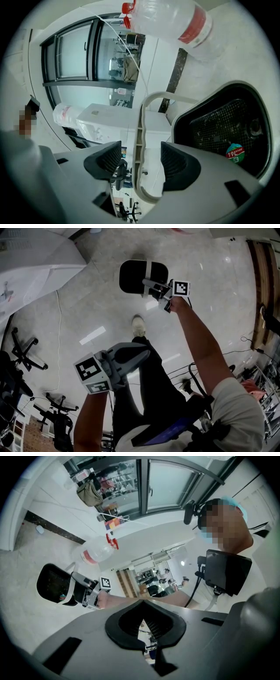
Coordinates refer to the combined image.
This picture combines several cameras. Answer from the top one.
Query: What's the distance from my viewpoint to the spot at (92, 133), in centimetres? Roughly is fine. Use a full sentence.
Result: The spot at (92, 133) appears at a camera distance of 48 centimetres.
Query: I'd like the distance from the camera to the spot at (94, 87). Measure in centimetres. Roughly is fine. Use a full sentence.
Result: In camera coordinates, the spot at (94, 87) has a depth of 84 centimetres.
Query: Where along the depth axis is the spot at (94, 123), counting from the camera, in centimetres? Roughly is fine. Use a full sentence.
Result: The spot at (94, 123) has a depth from the camera of 42 centimetres.
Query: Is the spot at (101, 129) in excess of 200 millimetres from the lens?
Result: yes
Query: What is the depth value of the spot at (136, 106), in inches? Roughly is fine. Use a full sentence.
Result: The depth of the spot at (136, 106) is 27 inches.
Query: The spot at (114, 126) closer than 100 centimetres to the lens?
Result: yes
